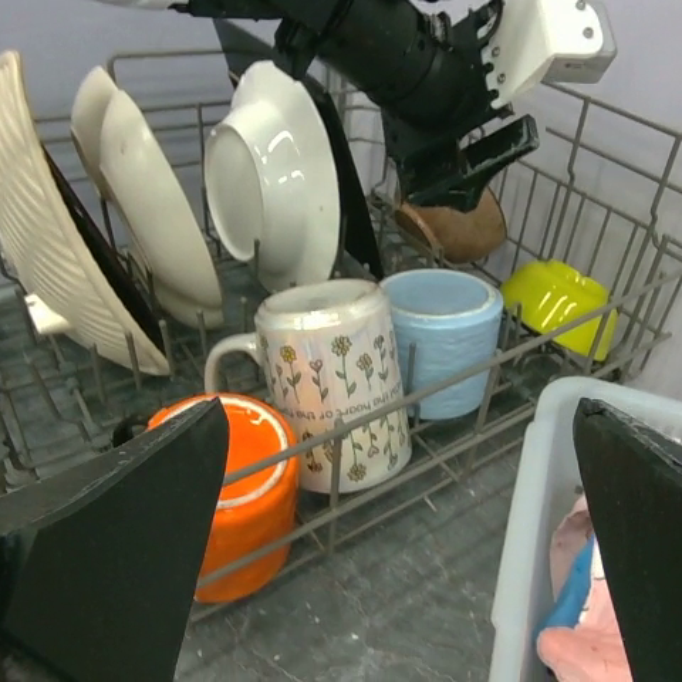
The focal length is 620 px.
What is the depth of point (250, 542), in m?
0.306
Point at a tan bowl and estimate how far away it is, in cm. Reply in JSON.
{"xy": [456, 233], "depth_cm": 57.9}
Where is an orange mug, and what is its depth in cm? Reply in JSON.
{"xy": [256, 507], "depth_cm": 29.9}
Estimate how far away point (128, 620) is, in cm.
9.6
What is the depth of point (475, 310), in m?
0.436
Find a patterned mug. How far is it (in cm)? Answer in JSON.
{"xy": [318, 344], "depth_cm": 35.4}
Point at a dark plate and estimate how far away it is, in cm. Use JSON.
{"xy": [243, 46], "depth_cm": 54.5}
